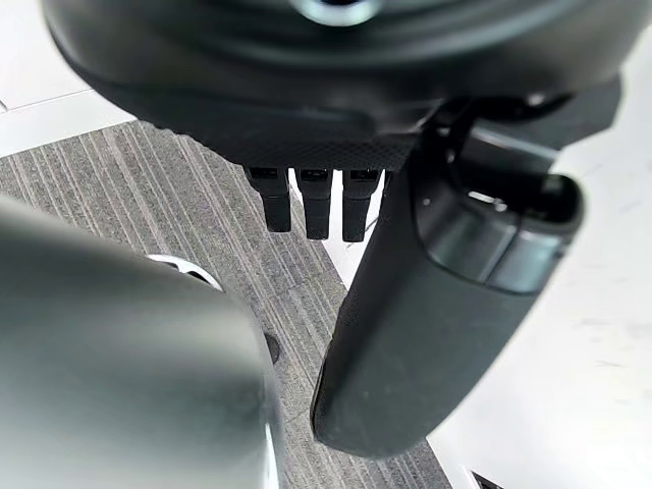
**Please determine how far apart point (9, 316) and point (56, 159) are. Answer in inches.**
26.2 inches

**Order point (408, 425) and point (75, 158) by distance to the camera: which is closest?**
point (408, 425)

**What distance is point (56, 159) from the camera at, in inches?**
20.5 inches

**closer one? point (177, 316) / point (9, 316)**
point (9, 316)

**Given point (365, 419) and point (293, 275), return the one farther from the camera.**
point (293, 275)

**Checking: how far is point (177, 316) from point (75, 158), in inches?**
25.7 inches

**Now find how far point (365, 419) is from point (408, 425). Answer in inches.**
0.4 inches

